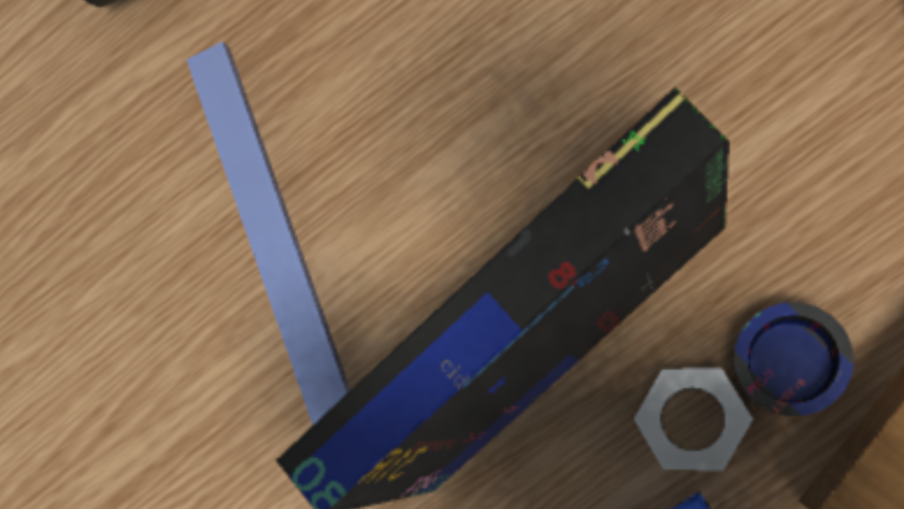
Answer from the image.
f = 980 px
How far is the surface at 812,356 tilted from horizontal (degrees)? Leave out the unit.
0
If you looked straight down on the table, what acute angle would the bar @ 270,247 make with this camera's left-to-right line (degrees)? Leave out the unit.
69
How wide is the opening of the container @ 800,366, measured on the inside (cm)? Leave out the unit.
3
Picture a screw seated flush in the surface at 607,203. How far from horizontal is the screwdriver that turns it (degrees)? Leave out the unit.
90
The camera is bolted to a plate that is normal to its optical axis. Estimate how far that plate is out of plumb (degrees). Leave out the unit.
72
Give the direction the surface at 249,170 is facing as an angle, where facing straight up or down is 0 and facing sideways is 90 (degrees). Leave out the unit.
0
